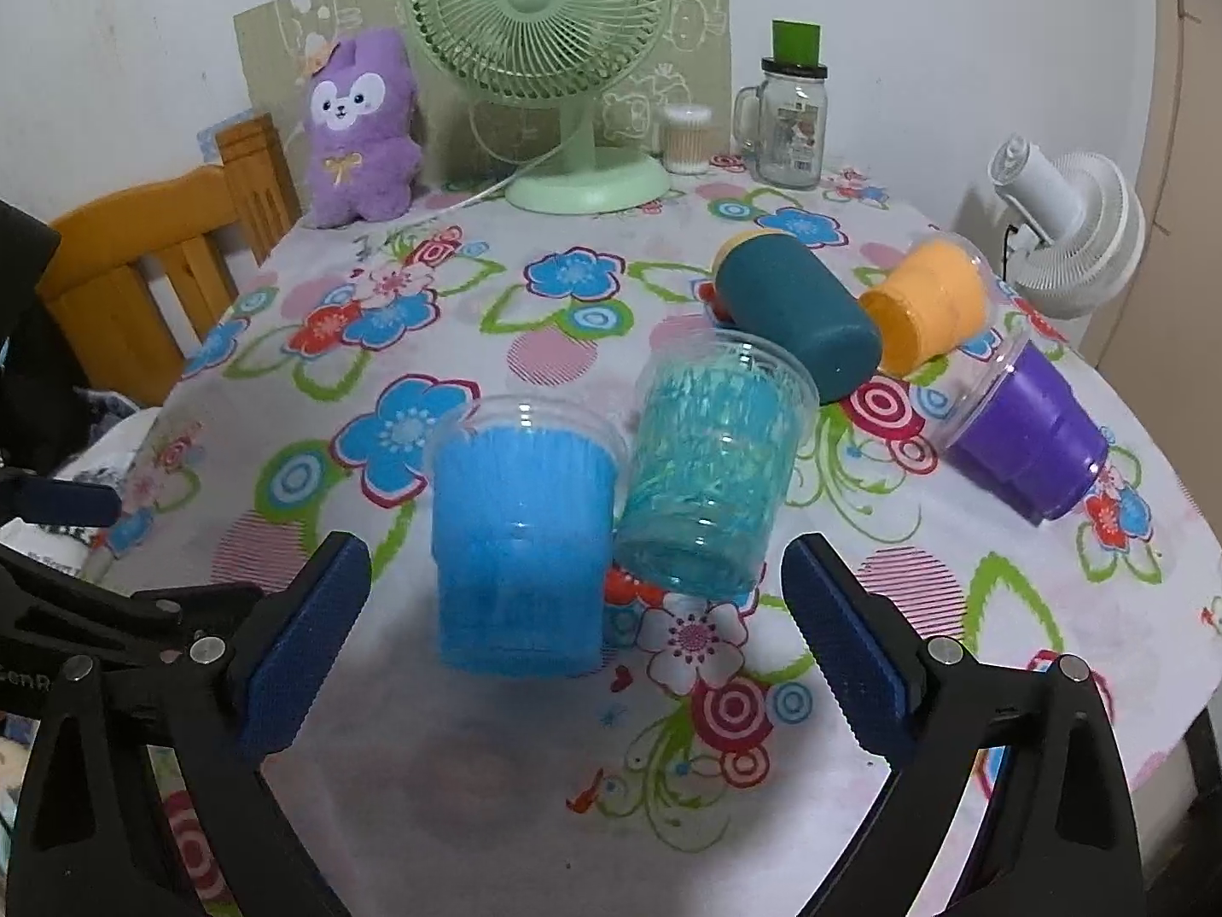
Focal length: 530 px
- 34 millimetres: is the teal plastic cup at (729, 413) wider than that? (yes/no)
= Yes.
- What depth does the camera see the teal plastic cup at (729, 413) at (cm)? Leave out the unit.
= 17.4
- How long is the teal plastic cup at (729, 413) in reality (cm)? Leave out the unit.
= 9.9
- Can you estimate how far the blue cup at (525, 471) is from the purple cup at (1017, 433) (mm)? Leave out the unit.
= 214
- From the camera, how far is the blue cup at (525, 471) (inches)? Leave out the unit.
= 6.4
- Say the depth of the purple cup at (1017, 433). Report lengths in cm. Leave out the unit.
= 17.3
